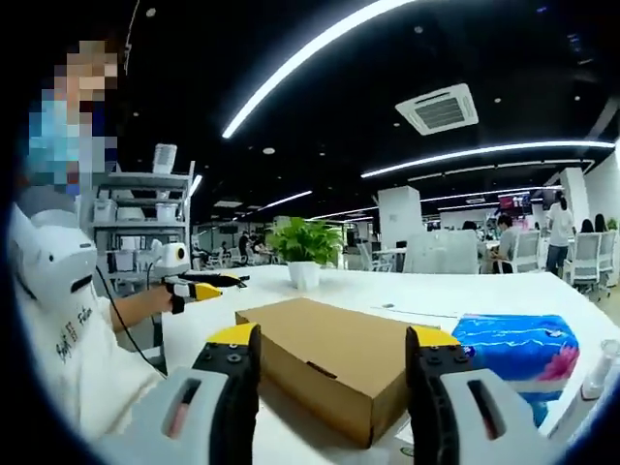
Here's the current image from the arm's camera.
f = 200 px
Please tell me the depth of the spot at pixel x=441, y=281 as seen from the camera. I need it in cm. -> The camera is 82.8 cm from the spot at pixel x=441, y=281.
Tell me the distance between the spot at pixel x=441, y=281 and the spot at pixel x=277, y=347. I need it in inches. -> 33.8 in or so.
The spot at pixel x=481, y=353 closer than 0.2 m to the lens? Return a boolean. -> True
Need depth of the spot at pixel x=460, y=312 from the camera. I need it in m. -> Depth: 0.442 m.
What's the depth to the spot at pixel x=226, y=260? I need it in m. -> The camera is 5.261 m from the spot at pixel x=226, y=260.
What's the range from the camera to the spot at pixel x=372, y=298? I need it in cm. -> The spot at pixel x=372, y=298 sits about 69.6 cm away.
